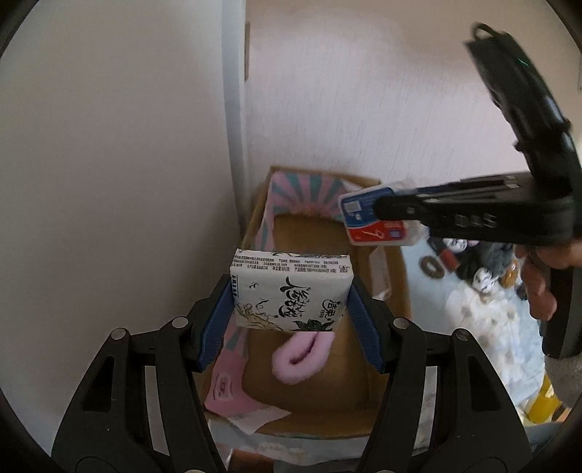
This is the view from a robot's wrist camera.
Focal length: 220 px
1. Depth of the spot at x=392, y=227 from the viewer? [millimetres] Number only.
160
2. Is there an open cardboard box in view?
yes
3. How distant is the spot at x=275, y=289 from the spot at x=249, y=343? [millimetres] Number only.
174
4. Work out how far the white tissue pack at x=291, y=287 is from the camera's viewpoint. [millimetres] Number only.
103
